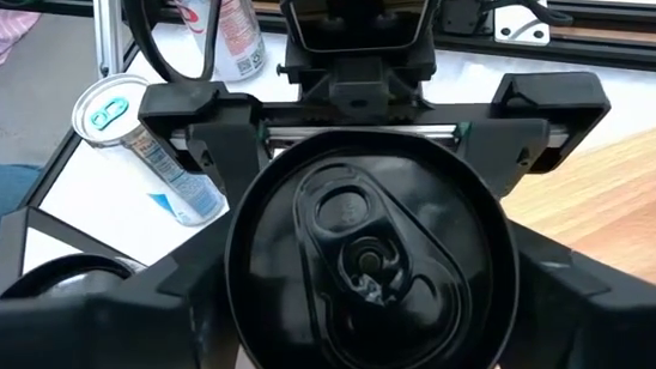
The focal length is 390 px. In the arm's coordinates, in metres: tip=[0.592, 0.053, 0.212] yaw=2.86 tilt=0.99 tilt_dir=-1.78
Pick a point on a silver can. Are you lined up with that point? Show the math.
Silver can: at (183, 192)
Spot straight below the gripper: (353, 228)
Gap right in the image ~ -0.124 m
Gap up in the image ~ 0.101 m
Image right, in the arm's axes = (cos(yaw), sin(yaw)) = (cos(2.86), sin(2.86)) = (-0.961, 0.278)
Image up, in the arm's axes = (-sin(yaw), cos(yaw)) = (-0.278, -0.961)
Move = gap right * image right + gap up * image up = -0.124 * (-0.961, 0.278) + 0.101 * (-0.278, -0.961) = (0.091, -0.132) m
Goal = tip + move = (0.592, 0.053) + (0.091, -0.132) = (0.683, -0.079) m
Distance to move = sqrt(0.091**2 + (-0.132)**2) = 0.160 m
Lined up (within 0.02 m)? 0.160 >= 0.02, so no
